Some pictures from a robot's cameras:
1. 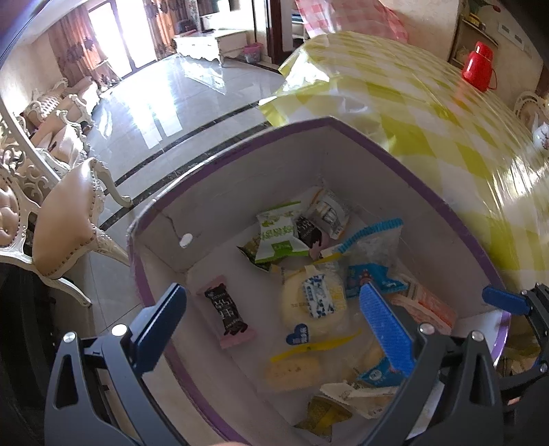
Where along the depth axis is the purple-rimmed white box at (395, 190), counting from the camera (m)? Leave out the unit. 0.202
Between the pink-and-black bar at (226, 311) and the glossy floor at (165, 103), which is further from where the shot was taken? glossy floor
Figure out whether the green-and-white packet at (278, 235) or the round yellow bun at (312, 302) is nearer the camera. round yellow bun
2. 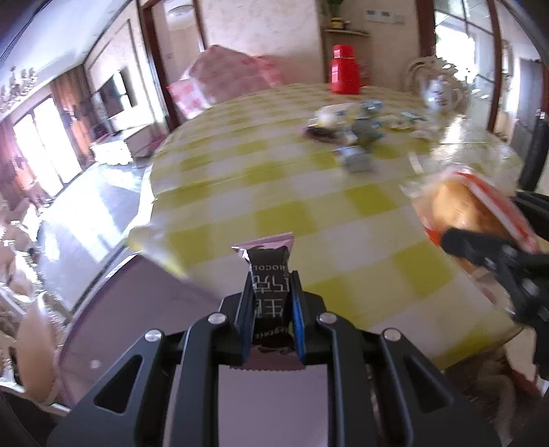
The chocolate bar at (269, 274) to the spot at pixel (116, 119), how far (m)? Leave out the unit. 4.427
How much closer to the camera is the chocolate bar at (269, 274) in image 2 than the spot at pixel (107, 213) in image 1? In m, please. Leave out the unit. 1.034
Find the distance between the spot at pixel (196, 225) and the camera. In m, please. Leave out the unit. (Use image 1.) 0.217
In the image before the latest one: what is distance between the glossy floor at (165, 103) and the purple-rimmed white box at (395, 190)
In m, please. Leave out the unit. 2.488
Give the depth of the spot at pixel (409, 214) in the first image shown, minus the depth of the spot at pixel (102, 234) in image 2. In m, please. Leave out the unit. -1.367
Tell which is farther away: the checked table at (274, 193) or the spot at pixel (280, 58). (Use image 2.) spot at pixel (280, 58)
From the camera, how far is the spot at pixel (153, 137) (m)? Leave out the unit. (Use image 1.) 1.509
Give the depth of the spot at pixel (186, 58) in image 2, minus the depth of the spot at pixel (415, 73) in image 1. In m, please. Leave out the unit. 1.547
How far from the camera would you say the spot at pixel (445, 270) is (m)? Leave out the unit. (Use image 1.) 0.181
